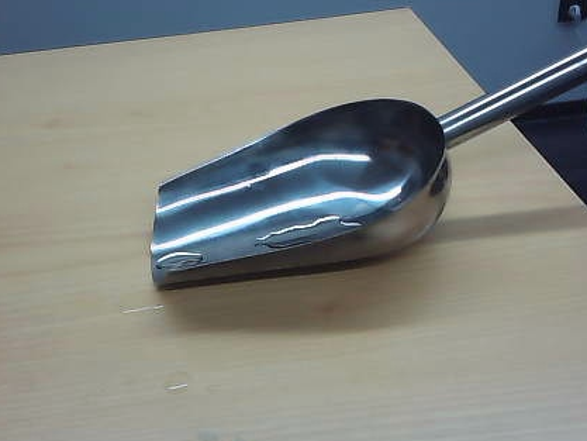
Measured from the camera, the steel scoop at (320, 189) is 35.7 centimeters away.
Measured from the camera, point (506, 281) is 32.4 centimeters away.
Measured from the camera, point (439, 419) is 25.9 centimeters away.
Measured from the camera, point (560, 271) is 32.7 centimeters away.
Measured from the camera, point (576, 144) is 205.5 centimeters away.
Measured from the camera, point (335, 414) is 26.3 centimeters away.
